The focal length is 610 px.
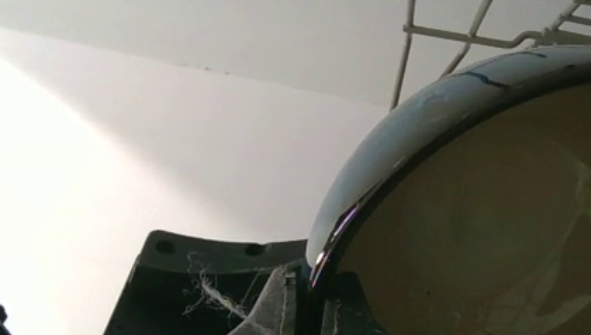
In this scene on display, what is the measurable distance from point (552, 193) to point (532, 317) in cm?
3.8

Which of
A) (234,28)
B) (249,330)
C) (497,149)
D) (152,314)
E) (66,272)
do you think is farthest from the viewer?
(66,272)

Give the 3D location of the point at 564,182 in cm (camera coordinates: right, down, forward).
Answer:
(7.0, 0.4, 15.2)

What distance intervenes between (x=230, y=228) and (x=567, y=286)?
0.71 m

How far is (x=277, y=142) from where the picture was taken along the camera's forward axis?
858mm

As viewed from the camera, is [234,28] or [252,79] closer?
[234,28]

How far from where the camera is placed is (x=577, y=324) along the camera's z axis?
0.16 meters

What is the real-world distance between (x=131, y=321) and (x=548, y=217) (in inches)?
5.33

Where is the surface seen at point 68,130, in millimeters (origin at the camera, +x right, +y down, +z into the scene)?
(-318, -51, 895)

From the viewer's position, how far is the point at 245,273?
208mm

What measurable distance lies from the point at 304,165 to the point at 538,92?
0.74 metres

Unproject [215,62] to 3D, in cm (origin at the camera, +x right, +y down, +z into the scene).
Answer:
(-10.5, -13.9, 84.4)

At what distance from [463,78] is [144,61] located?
81.4 cm

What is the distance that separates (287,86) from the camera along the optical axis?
0.86 metres

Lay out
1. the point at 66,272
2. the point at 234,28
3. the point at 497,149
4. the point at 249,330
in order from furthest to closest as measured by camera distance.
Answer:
the point at 66,272 → the point at 234,28 → the point at 497,149 → the point at 249,330

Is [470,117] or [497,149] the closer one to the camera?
[470,117]

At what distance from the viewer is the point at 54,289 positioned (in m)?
0.87

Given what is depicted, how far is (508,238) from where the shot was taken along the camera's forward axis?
160 mm

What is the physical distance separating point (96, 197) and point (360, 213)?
0.81 meters

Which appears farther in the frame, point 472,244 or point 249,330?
point 472,244

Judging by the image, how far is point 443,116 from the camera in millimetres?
119

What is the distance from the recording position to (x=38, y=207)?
0.89 m

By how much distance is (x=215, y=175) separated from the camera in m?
0.86
